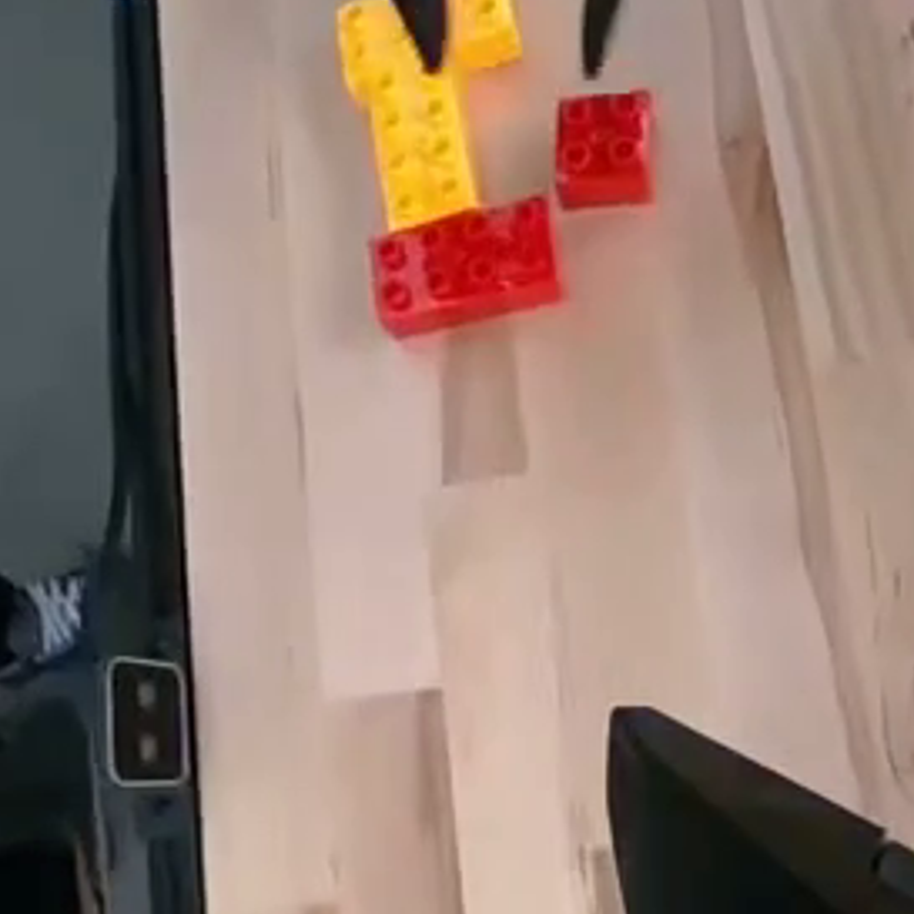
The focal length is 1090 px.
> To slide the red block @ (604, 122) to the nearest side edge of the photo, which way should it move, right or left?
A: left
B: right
B
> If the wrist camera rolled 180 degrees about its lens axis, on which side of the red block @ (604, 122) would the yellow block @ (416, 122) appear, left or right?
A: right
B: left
A
